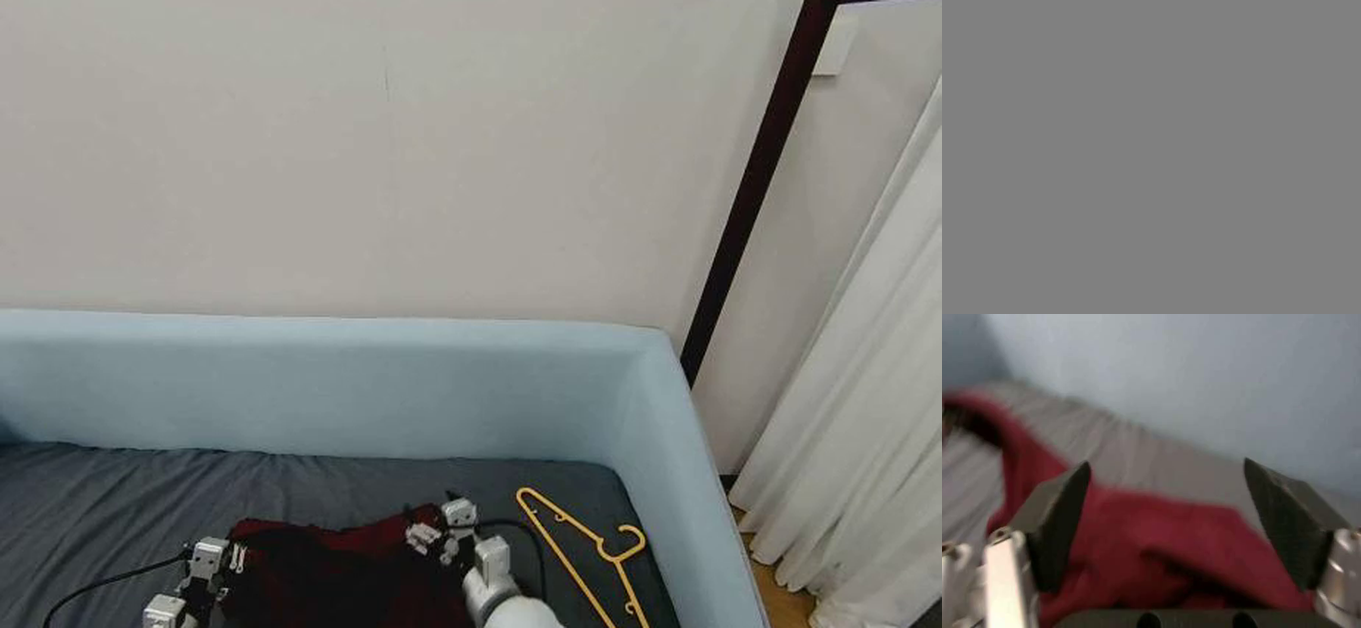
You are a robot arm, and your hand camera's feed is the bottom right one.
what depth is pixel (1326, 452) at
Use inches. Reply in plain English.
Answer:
Measured from the camera, pixel (1326, 452) is 17.0 in away.
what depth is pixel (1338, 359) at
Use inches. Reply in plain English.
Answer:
Measured from the camera, pixel (1338, 359) is 14.6 in away.
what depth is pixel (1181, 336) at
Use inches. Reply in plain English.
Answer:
Measured from the camera, pixel (1181, 336) is 20.6 in away.
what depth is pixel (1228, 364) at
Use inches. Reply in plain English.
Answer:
Measured from the camera, pixel (1228, 364) is 18.9 in away.
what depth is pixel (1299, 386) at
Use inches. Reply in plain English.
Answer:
Measured from the camera, pixel (1299, 386) is 16.4 in away.
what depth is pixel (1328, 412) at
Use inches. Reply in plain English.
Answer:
Measured from the camera, pixel (1328, 412) is 16.0 in away.
